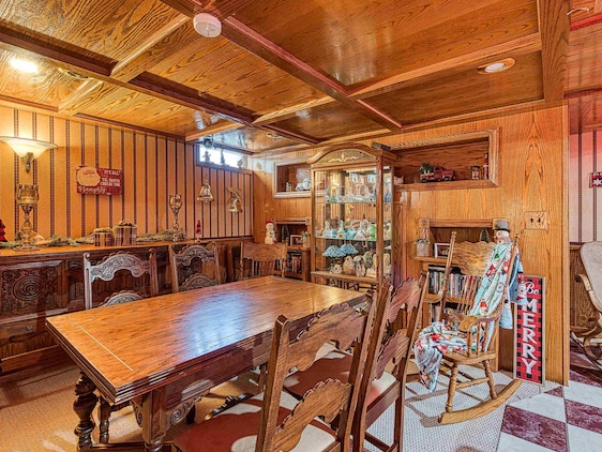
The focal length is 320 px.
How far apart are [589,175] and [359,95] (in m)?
2.99

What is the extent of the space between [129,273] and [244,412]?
2188 mm

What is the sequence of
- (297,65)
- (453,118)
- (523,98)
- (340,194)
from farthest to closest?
(340,194)
(453,118)
(523,98)
(297,65)

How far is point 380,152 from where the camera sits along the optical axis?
326 centimetres

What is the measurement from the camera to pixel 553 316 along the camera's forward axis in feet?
8.83

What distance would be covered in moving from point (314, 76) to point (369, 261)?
2.08m

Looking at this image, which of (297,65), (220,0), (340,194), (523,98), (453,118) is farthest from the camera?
(340,194)

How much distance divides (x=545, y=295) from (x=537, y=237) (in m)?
0.49

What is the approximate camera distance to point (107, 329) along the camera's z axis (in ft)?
5.05

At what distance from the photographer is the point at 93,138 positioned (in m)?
3.22

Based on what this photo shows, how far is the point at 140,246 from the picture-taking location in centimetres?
300

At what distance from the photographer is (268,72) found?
85.2 inches

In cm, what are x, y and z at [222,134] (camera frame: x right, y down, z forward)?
(-89, -104, 363)

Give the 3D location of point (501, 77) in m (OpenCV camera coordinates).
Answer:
(1.39, -1.03, 2.22)

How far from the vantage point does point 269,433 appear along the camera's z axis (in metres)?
0.92

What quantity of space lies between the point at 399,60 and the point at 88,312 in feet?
7.82

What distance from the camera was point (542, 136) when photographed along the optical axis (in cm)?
270

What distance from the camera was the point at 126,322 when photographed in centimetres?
163

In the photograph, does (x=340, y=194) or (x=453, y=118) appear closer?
(x=453, y=118)

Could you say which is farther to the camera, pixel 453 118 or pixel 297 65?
pixel 453 118

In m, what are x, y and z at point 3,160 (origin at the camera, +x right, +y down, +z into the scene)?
(-2.54, -0.56, 2.74)

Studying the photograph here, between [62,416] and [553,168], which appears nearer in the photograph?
[62,416]

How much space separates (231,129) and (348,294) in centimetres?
213
